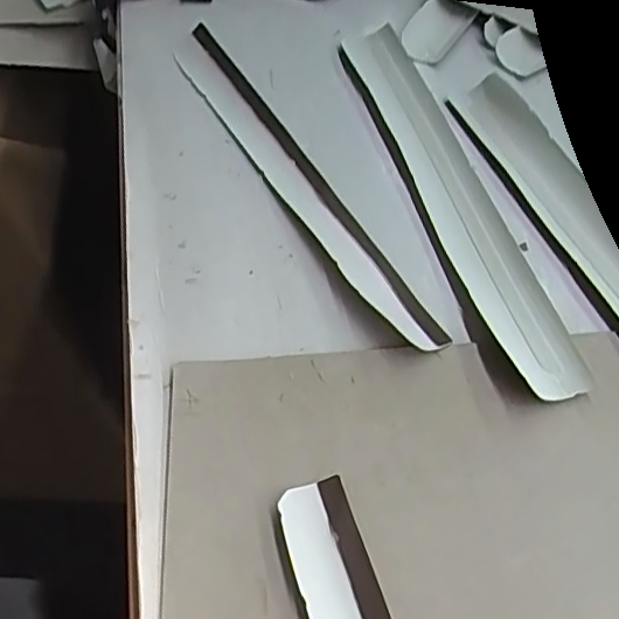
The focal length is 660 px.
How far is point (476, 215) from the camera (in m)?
0.33
